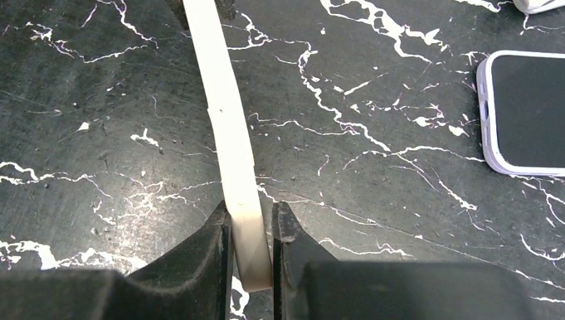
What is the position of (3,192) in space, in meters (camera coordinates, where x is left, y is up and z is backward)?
(0.151, -0.018, -0.188)

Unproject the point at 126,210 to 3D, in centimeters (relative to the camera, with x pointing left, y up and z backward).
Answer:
(8.5, -2.8, -19.3)

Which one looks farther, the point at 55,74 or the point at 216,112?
the point at 55,74

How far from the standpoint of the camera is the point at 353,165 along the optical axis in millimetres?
212

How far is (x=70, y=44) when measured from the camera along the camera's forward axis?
20.7 cm

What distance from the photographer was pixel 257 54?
0.218 meters

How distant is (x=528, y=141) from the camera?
0.697ft

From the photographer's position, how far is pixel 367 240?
20.4 centimetres

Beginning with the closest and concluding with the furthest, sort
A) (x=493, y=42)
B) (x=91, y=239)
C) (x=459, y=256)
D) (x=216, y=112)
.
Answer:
(x=216, y=112) → (x=91, y=239) → (x=459, y=256) → (x=493, y=42)

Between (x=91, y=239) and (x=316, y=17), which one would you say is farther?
(x=316, y=17)

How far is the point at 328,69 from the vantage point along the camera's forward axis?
221 mm

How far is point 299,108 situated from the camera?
0.703 ft

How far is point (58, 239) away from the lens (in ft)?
0.613

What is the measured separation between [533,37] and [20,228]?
33.2 cm

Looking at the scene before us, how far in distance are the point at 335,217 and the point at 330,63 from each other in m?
0.093

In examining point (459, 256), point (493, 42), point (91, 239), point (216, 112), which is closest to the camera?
point (216, 112)

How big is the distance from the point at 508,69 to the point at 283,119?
141 mm

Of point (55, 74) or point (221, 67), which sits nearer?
point (221, 67)

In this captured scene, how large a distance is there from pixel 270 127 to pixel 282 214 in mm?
97

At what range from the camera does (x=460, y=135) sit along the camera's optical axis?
0.729 feet

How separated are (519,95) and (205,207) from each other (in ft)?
0.647

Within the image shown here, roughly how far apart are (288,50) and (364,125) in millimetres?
65

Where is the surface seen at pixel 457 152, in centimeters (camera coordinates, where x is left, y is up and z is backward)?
(-10.6, 0.5, -22.0)
